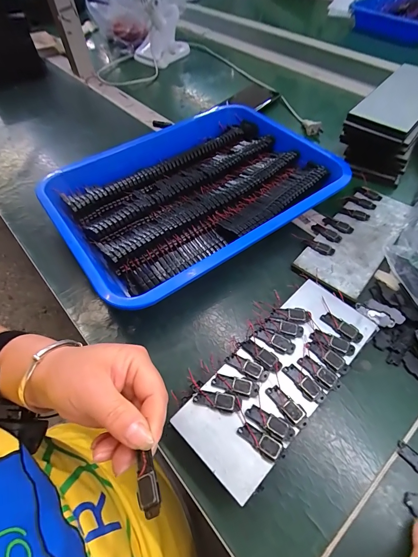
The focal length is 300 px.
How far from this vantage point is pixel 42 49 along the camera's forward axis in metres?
0.86

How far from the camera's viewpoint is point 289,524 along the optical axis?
0.746 feet

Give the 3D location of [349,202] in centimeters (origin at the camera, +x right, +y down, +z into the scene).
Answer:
(19.6, -10.5, 42.0)

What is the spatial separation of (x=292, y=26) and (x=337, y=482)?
1.47 metres

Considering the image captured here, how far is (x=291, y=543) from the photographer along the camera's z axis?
0.22 m

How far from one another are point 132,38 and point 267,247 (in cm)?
76.5

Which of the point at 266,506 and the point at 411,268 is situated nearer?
the point at 266,506

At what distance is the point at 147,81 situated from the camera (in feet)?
2.39

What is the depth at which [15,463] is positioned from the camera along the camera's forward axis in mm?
219

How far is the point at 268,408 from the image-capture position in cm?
24.9

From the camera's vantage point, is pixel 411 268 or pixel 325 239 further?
pixel 325 239

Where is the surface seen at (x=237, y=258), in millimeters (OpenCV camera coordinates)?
(35, -24, 366)

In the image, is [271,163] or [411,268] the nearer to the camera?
[411,268]

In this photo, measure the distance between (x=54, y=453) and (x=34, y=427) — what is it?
44 millimetres

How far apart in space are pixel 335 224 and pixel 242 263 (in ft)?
0.46

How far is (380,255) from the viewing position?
366 mm

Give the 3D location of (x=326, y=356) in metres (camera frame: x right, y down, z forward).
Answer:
(0.106, 0.070, 0.270)

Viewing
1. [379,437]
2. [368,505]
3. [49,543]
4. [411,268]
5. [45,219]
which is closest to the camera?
[49,543]

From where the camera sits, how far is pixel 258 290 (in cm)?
35.3

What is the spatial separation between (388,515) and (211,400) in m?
0.16

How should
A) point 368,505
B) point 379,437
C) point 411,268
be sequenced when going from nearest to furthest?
point 368,505 → point 379,437 → point 411,268

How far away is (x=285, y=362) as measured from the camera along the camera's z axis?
0.27 m

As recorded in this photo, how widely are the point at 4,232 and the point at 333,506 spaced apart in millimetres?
1963
